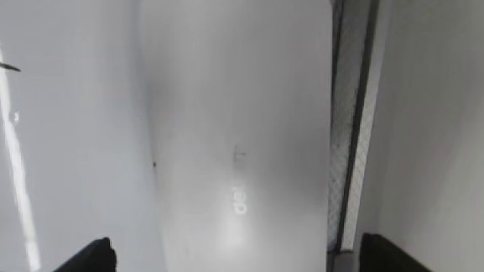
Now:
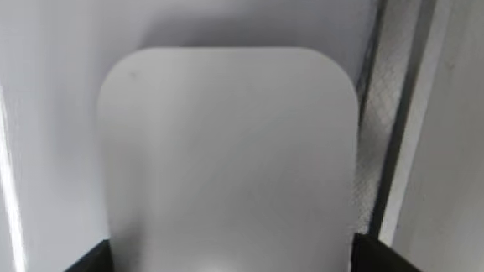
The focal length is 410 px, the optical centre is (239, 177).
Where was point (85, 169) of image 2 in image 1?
[117, 106]
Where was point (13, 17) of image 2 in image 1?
out of view
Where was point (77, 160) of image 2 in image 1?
[111, 99]
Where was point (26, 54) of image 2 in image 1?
[69, 10]
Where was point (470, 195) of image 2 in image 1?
[439, 114]
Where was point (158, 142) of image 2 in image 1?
[181, 50]
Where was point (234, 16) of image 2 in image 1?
out of view
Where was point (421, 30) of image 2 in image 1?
out of view
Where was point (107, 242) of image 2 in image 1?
on the gripper
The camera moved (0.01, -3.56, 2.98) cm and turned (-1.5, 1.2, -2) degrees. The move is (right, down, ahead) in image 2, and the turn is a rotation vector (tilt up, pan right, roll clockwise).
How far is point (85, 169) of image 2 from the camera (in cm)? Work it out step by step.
In image 1: (117, 106)
Lens distortion: small
Without the rotation = (117, 106) rotated by (1.5, -1.2, 2) degrees = (110, 90)
Disparity in y = 90 − 169 = -79 px
Pixels from centre = 90 − 177 = -87 px
Depth = (focal length × move down − pixels from centre × move ahead) / disparity = (410 × (-3.56) − (-87) × 2.98) / (-79) = (-1459.6 − (-259.26)) / (-79) = -1200.34 / (-79) = 15.2 cm
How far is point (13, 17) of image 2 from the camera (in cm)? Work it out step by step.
In image 1: out of view, so can't triangulate
Depth ≈ 13.6 cm
